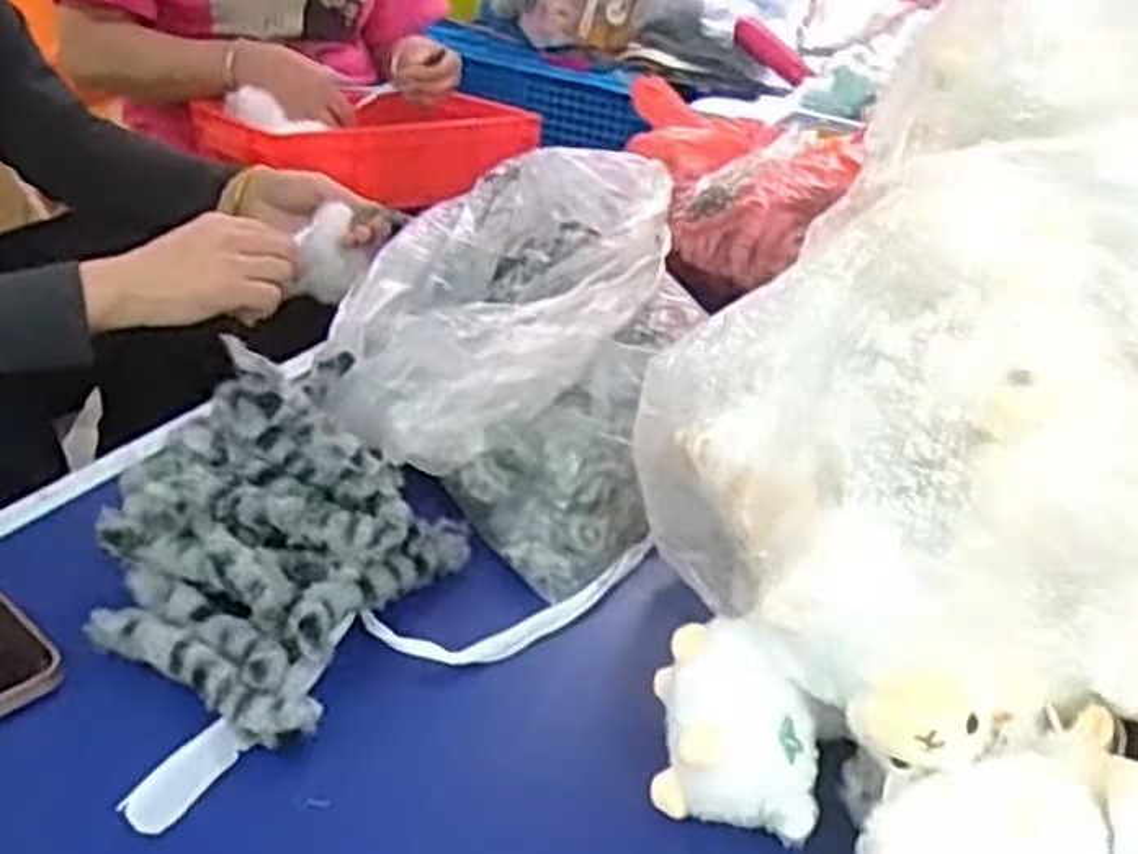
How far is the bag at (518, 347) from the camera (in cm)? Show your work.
Opposite edges: (549, 146), (549, 601)
True size ≈ 28.7 cm
Size in the image = 601 − 146 = 455 px
Focal length ≈ 1110 px
Depth = focal length × true size ÷ size in the image = 1110 × 28.7 ÷ 455 = 70.0 cm
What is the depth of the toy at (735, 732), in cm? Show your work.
Opposite edges: (733, 621), (733, 827)
True size ≈ 8.7 cm
Size in the image = 827 − 621 = 206 px
Depth = focal length × true size ÷ size in the image = 1110 × 8.7 ÷ 206 = 46.9 cm
